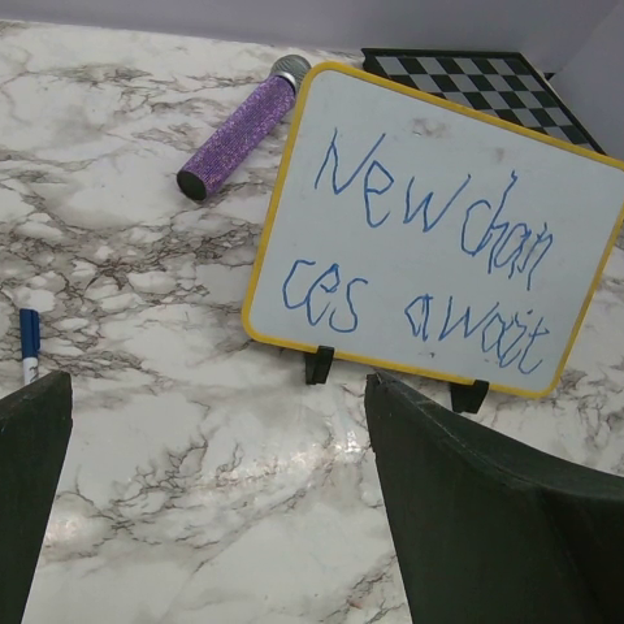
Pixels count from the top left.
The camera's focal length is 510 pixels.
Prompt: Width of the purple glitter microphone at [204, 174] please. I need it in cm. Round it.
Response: 4 cm

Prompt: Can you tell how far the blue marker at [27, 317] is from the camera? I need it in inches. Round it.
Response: 15 in

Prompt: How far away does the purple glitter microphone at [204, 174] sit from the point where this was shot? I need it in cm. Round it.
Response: 46 cm

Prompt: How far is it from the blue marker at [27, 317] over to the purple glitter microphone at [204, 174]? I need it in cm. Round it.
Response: 20 cm

